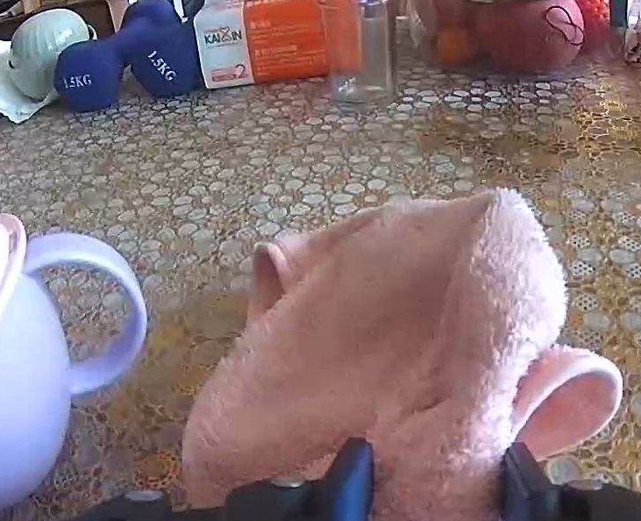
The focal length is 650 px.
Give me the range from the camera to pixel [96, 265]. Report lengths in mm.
213 mm
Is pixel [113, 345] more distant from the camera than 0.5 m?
no
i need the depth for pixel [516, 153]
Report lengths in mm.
373 mm
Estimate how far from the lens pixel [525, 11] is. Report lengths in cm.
43.5 cm
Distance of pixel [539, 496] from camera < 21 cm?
yes
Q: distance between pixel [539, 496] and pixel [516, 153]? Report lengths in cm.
31.2 cm
